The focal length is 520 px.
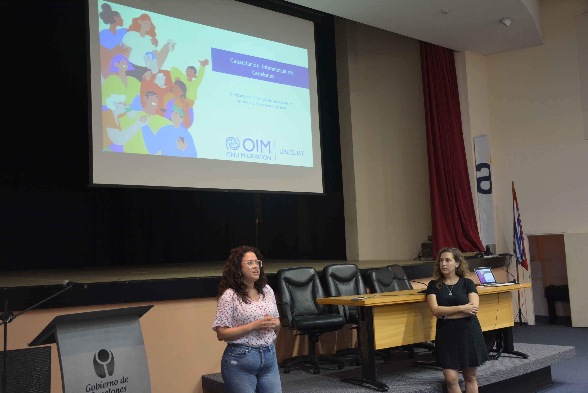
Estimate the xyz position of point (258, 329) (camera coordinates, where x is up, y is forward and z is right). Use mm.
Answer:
(-621, 2402, -164)

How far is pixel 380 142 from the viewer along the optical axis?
27.2 ft

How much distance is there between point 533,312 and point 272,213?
4455mm

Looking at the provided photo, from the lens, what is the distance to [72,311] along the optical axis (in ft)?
11.9

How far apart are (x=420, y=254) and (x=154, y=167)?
4.69m

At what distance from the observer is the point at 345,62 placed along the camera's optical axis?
322 inches

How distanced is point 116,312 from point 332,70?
6.59 meters

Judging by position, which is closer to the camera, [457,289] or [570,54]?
[457,289]

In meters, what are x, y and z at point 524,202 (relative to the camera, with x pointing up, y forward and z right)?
(-0.10, 7.92, 3.54)

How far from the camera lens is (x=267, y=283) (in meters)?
4.58

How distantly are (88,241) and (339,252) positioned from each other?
12.3 ft

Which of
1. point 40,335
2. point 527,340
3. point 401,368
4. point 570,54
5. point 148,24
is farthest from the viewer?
point 570,54

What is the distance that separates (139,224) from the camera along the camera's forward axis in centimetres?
768

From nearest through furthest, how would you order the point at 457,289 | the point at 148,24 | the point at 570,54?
the point at 457,289, the point at 148,24, the point at 570,54

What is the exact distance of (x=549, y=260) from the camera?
8.13 metres

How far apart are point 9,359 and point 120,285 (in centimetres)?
105

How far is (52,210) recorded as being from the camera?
22.6 feet

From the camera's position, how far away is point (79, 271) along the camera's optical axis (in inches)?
233

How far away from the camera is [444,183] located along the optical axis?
7.71 meters

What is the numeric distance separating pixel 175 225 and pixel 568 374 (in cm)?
562

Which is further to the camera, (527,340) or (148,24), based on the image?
(527,340)

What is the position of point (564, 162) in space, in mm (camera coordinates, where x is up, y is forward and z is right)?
(505, 7547, 3956)
